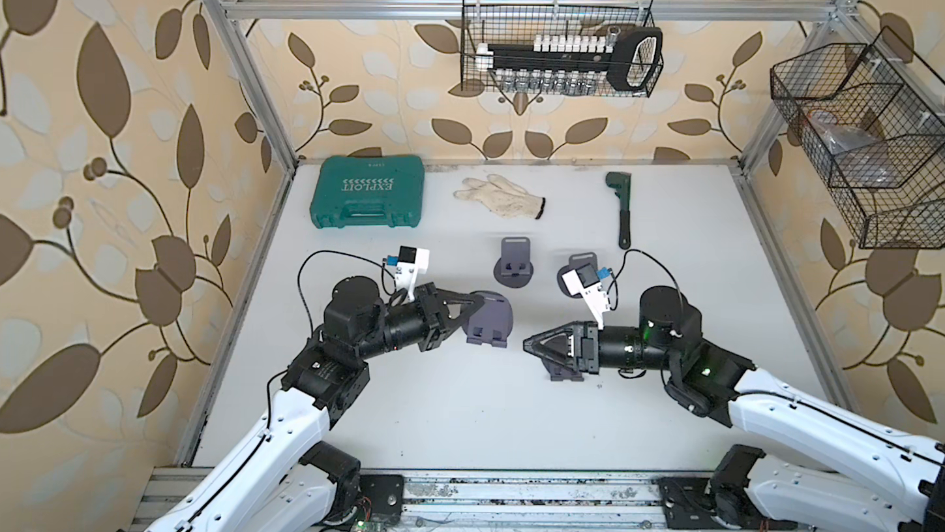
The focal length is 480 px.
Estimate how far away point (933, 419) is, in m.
0.750
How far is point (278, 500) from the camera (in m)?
0.581
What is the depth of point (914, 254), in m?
0.781
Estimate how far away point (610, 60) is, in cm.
85.6
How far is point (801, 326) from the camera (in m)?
0.969
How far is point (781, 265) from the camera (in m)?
1.077
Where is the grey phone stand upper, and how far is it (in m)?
(587, 261), 0.957 m
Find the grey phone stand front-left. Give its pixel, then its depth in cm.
(492, 323), 70.1 cm
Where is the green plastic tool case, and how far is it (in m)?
(370, 190), 1.103 m
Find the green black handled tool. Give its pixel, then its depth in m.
(622, 181), 1.167 m
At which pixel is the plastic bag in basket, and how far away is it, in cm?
(857, 150), 70.5 cm
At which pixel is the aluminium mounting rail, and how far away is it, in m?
(435, 504), 0.769 m
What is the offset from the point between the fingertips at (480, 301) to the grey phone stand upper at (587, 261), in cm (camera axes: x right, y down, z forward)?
20.8, -3.5, 23.8
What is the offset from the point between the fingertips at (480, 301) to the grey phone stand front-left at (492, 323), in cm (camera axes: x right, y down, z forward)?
1.7, 2.8, -1.8
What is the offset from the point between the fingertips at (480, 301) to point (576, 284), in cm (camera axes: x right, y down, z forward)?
13.6, -3.3, -4.3
